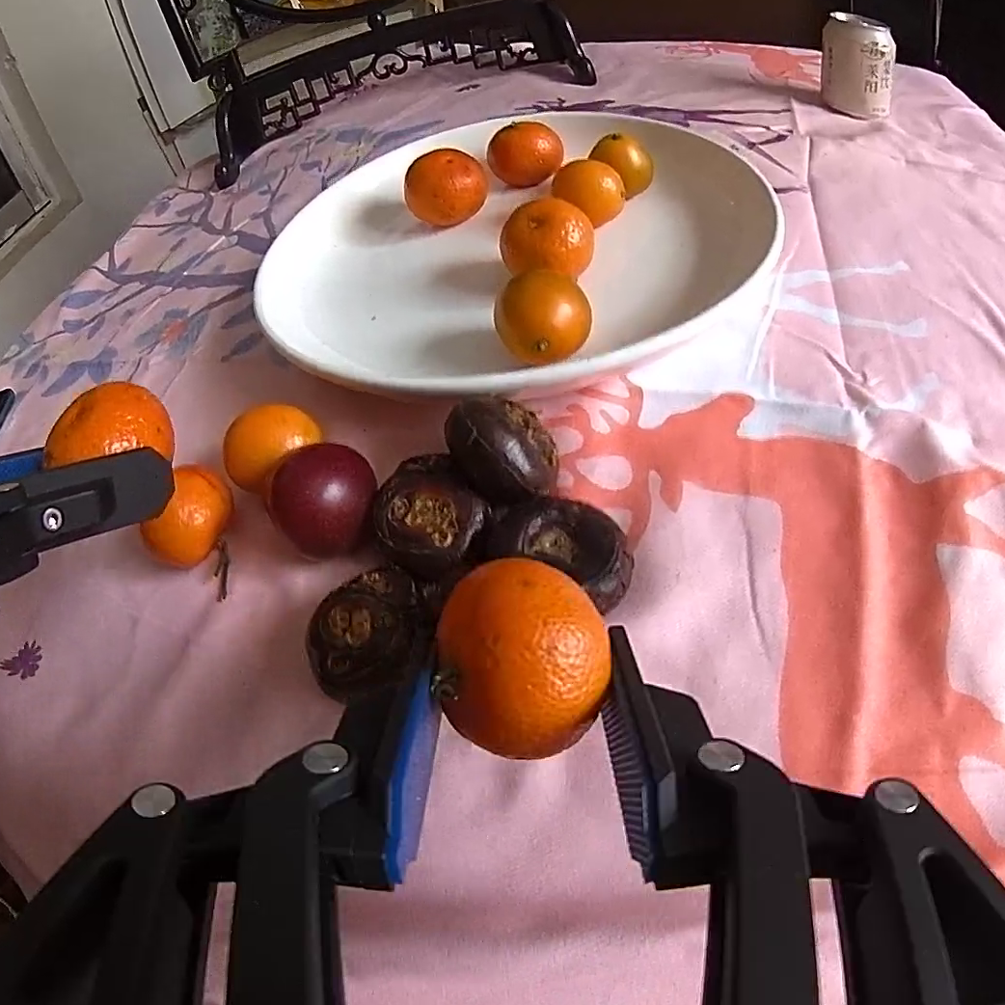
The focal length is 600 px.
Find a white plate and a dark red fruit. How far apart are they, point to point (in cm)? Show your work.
White plate: at (375, 299), depth ≈ 27.6 cm
Dark red fruit: at (321, 490), depth ≈ 17.9 cm
Difference in the image plane ≈ 9.6 cm
Depth difference = 27.6 - 17.9 = 9.7 cm
Distance = √(difference in the image plane² + depth difference²) = √(9.6² + 9.7²) = 13.6 cm
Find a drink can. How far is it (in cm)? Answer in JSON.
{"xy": [857, 46], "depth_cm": 31.6}
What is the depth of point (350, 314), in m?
0.271
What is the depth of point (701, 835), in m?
0.066
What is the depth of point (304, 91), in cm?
49.3
